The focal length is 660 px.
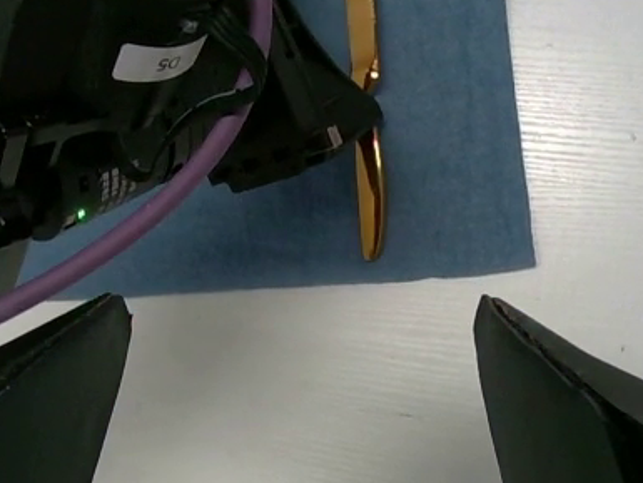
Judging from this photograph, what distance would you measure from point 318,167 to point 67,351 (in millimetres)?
286

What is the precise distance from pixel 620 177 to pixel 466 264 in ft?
0.311

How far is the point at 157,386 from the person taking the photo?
42.0cm

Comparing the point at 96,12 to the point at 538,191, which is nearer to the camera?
the point at 96,12

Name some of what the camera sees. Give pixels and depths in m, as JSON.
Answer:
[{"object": "knife", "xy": [363, 79], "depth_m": 0.378}]

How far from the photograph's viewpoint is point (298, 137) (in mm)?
285

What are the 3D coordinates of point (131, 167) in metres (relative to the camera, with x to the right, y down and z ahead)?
(-0.065, -0.025, 0.225)

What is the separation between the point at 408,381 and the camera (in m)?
0.379

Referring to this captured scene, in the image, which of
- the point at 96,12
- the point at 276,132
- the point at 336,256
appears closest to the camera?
the point at 96,12

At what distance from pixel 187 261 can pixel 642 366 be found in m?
0.270

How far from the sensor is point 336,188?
38.8 cm

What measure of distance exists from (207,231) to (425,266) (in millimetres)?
136

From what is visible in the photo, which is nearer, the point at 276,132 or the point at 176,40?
the point at 176,40

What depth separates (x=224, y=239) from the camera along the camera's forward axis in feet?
1.334

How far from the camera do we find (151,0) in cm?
16.3

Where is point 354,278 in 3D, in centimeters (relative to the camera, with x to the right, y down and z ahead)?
(2.0, 2.2, 38.6)

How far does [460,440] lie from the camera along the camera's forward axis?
14.61 inches

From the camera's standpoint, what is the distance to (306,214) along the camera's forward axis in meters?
0.393
